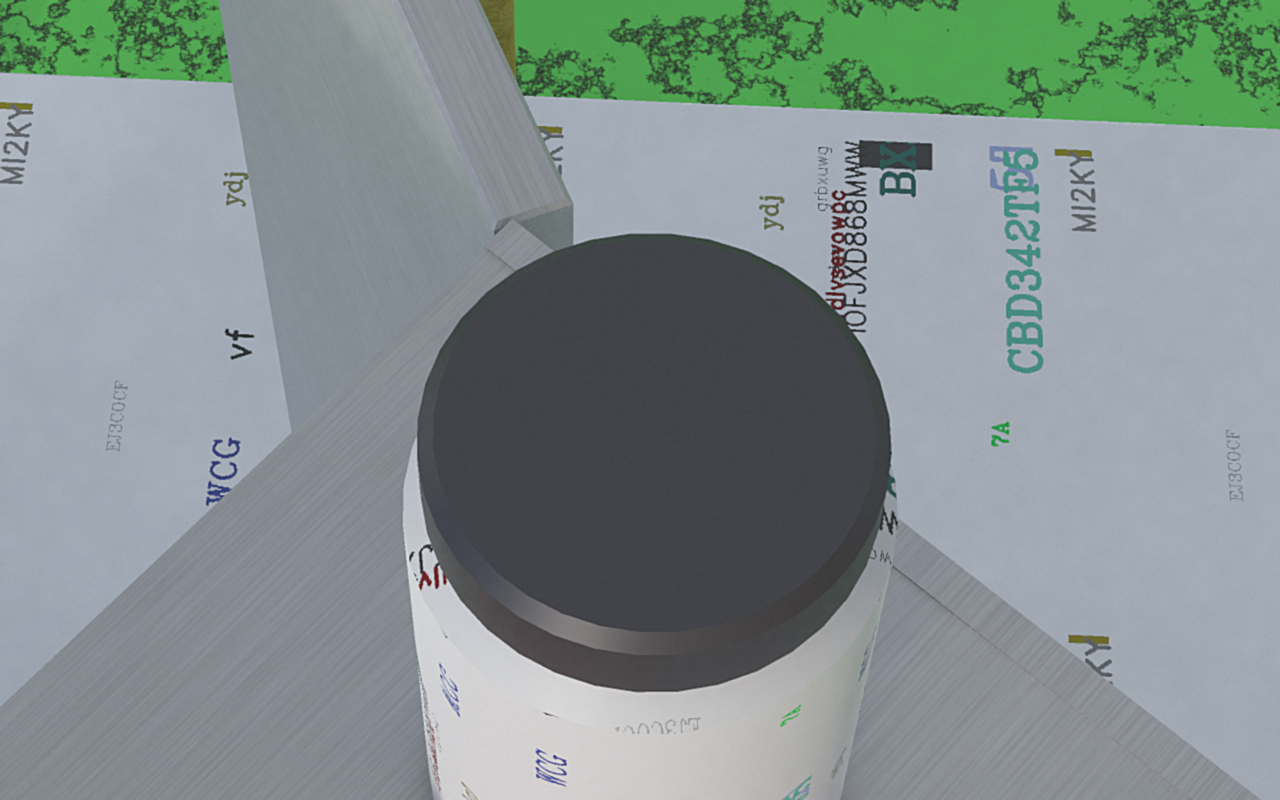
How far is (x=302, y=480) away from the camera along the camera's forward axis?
48.5cm

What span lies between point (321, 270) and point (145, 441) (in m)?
0.430

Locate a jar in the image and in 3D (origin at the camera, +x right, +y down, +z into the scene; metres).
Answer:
(647, 531), at (0.001, 0.015, 0.360)

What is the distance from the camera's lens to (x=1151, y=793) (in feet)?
1.520

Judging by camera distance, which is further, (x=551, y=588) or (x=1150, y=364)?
(x=1150, y=364)

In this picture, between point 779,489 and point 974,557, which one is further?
point 974,557

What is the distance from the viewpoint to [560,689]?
37.0 cm

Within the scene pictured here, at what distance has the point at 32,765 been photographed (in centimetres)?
46.2

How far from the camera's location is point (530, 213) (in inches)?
20.05

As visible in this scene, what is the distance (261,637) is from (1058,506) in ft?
2.383

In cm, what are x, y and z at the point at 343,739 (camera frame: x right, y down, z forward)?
(-4.4, 5.1, 46.5)

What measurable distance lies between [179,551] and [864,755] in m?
0.110

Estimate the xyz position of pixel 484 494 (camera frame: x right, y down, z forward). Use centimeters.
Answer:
(-1.8, 1.1, 36.2)

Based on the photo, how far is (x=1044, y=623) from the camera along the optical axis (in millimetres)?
1143

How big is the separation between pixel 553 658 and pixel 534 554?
13 mm

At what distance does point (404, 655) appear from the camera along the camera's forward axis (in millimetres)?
471

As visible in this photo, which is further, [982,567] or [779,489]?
[982,567]

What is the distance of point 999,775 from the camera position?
0.464 metres
